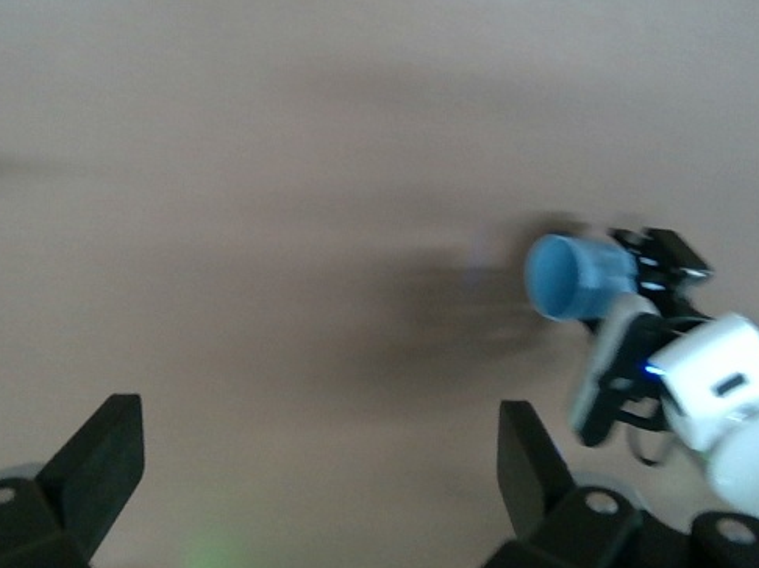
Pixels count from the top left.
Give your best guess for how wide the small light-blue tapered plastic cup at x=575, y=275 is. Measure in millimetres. About 67 millimetres across.
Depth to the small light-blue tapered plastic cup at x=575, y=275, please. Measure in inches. It's about 20.3 inches away.
